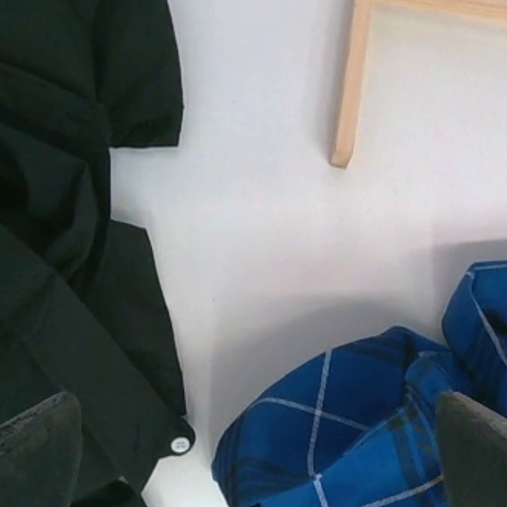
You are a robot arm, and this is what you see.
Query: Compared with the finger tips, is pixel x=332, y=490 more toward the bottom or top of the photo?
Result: bottom
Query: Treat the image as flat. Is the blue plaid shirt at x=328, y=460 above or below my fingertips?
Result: below
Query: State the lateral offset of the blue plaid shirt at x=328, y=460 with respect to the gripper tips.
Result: 3.4 cm right
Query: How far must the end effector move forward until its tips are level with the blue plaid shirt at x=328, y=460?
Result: 6.6 cm
